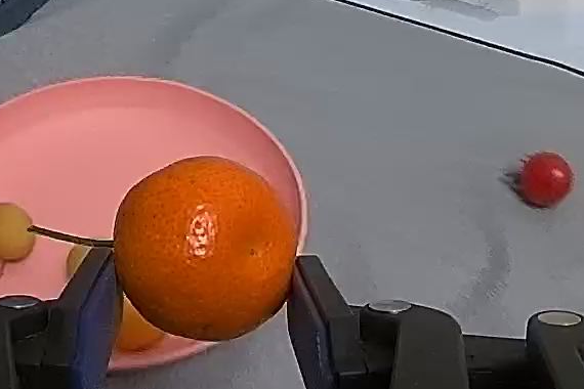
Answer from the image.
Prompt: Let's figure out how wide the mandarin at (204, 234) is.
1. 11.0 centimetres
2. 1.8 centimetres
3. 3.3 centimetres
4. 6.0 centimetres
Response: 3

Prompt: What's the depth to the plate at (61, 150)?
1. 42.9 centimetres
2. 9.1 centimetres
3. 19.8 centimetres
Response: 1

